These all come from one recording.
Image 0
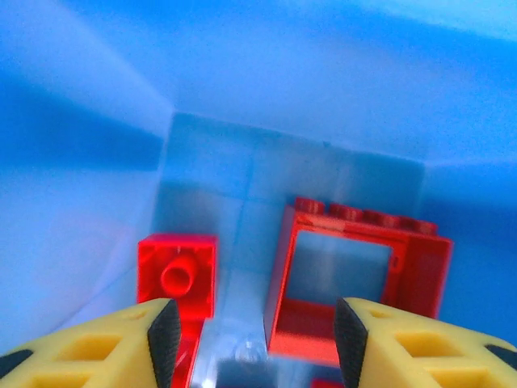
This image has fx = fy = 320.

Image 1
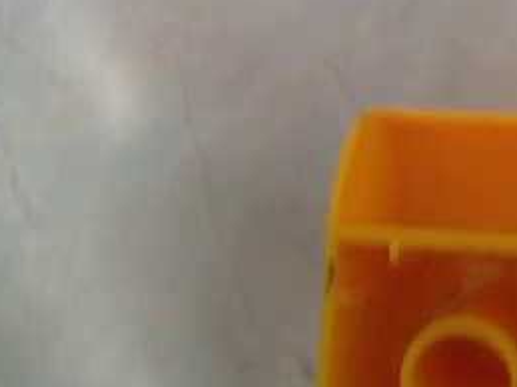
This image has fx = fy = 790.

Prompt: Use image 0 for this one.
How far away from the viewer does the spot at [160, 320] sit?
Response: About 3.0 inches.

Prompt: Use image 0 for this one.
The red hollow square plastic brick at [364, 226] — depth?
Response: About 4.9 inches.

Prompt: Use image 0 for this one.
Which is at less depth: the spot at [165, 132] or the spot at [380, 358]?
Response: The spot at [380, 358].

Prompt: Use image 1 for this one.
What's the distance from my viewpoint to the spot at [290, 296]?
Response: About 5.2 inches.

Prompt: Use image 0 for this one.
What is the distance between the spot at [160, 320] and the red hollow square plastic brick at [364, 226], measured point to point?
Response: About 3.3 inches.

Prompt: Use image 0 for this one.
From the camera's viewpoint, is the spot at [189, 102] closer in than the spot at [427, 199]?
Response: Yes.

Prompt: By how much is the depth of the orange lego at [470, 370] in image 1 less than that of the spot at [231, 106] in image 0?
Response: 1.4 inches.

